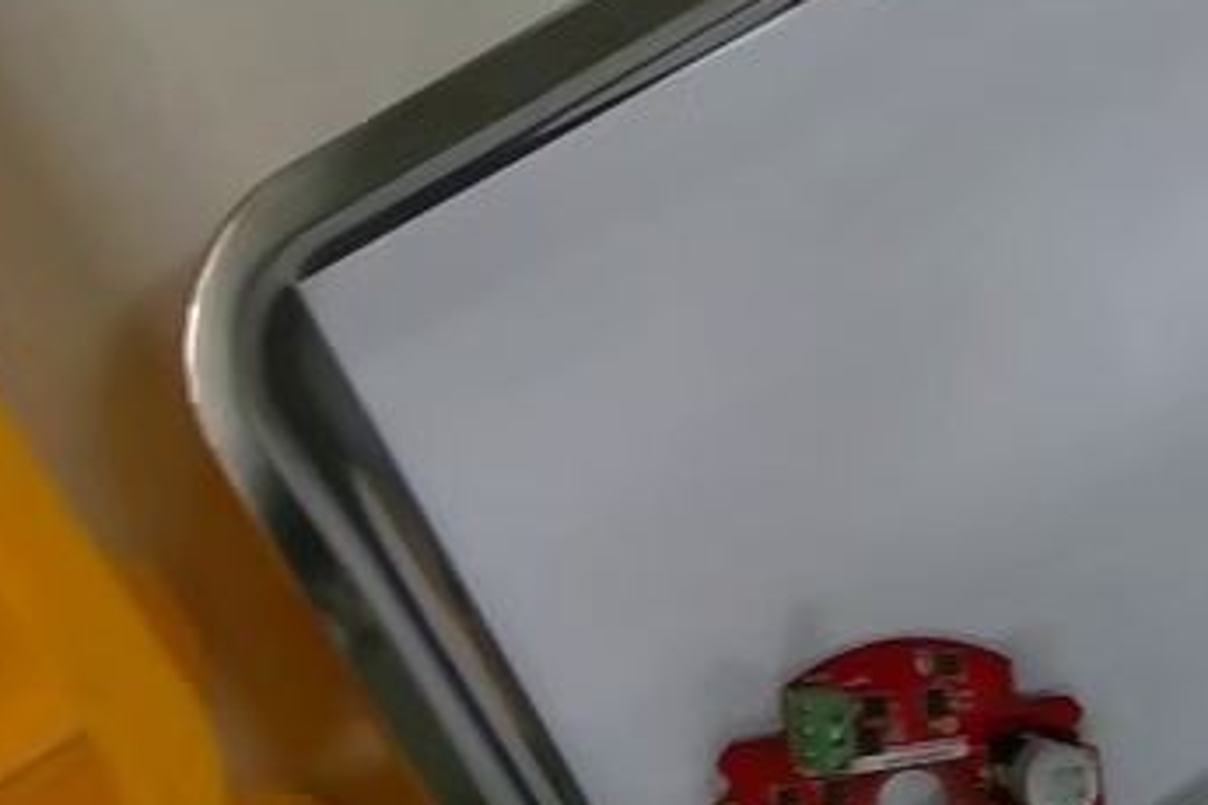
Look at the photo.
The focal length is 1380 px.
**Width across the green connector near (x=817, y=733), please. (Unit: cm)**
About 1.5 centimeters

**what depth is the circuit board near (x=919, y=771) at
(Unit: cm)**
About 30.2 centimeters

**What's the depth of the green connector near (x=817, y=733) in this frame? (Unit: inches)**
About 11.6 inches

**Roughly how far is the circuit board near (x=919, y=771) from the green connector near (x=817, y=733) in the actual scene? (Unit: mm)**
About 28 millimeters

